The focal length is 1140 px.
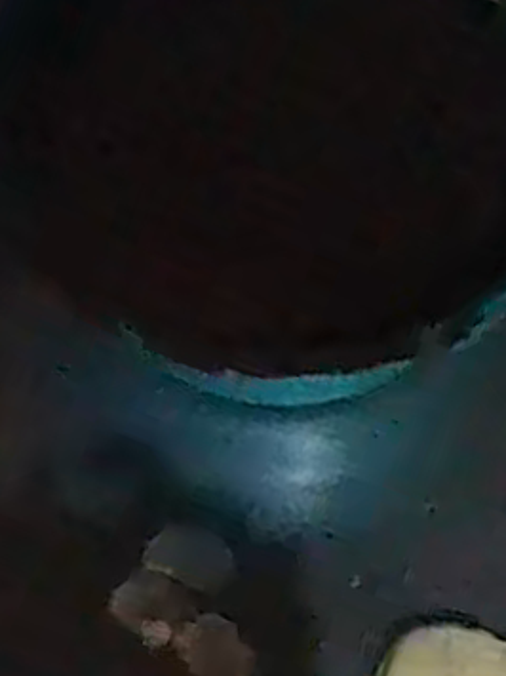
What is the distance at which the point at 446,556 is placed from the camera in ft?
1.931

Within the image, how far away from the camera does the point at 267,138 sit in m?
0.623

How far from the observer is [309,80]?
24.43 inches

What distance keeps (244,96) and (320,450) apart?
0.195 m

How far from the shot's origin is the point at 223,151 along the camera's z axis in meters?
0.624

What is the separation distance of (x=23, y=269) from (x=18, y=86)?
99 mm

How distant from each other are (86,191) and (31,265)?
5.0cm

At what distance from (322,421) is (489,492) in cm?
9.7

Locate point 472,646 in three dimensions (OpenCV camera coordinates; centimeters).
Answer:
(10.7, 15.0, 54.4)

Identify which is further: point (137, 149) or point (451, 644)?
point (137, 149)

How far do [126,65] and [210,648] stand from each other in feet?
1.014

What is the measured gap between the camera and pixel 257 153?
2.050ft

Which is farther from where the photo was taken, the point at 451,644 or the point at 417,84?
the point at 417,84

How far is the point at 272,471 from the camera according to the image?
0.582m

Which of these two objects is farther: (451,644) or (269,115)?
(269,115)

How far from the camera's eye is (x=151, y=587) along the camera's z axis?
56.2 cm

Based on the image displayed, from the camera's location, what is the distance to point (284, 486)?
58.2 cm

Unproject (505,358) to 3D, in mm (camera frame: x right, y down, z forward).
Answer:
(135, 12, 614)

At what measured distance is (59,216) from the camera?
24.56 inches

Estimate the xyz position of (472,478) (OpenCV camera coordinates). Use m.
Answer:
(0.116, 0.075, 0.599)

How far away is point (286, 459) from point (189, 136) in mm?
183
